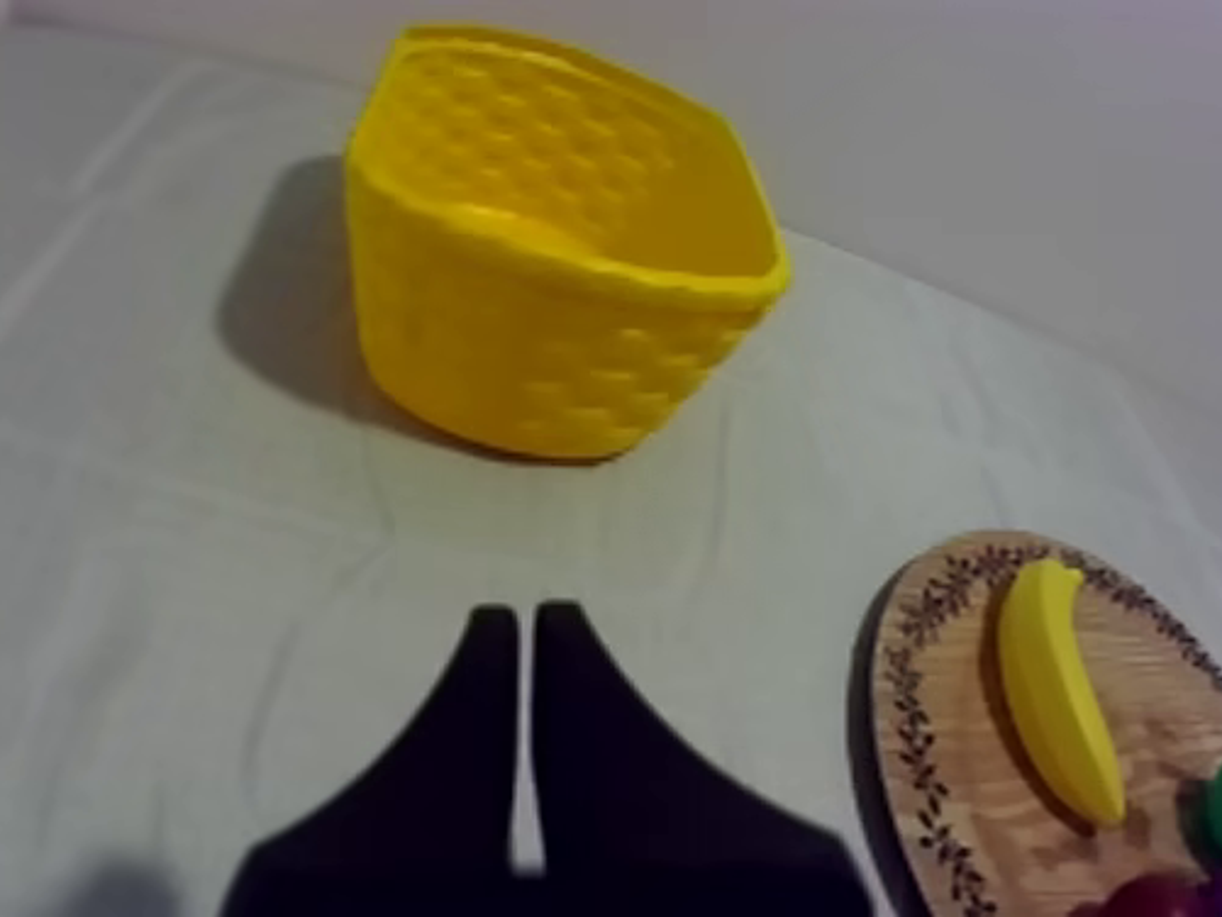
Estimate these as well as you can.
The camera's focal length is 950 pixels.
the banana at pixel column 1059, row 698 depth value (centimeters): 35.9
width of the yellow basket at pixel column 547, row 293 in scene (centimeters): 17.5
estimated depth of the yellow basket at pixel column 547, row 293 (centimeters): 34.5
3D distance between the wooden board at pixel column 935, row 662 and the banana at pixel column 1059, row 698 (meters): 0.063
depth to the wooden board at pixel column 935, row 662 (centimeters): 39.4
